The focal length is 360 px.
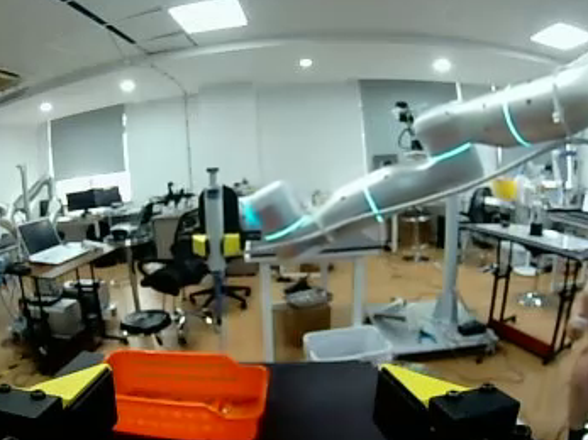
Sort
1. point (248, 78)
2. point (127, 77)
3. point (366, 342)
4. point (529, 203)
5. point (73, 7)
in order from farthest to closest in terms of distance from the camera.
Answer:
point (248, 78)
point (127, 77)
point (529, 203)
point (73, 7)
point (366, 342)

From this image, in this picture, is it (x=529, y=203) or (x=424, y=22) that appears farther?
(x=529, y=203)

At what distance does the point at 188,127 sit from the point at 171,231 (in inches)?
83.87

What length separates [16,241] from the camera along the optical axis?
2.531 m

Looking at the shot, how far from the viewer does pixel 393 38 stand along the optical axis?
11.254 feet

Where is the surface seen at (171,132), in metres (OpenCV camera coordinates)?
(-1.842, -1.366, 5.200)

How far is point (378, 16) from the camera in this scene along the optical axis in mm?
2980

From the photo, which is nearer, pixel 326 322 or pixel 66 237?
pixel 326 322

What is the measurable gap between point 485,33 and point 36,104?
579.3 cm

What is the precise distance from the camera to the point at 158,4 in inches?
93.72

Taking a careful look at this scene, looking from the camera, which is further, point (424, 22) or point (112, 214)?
point (112, 214)

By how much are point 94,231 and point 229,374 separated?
513.7 cm

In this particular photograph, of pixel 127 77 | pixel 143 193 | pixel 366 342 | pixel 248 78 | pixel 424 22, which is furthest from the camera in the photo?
pixel 143 193

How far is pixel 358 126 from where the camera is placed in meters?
5.257

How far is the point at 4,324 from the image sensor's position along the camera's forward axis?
2.416m

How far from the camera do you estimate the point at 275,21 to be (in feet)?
10.113

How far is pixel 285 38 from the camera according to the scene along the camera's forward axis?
344.3cm

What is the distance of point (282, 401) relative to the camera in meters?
0.581

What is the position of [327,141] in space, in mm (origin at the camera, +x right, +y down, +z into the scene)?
(518, -1164, 5246)

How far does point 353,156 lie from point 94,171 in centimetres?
416.8

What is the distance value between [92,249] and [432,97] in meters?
5.220

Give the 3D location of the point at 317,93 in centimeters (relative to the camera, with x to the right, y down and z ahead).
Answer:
(39.1, -188.3, 515.5)

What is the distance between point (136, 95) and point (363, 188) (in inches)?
200.58
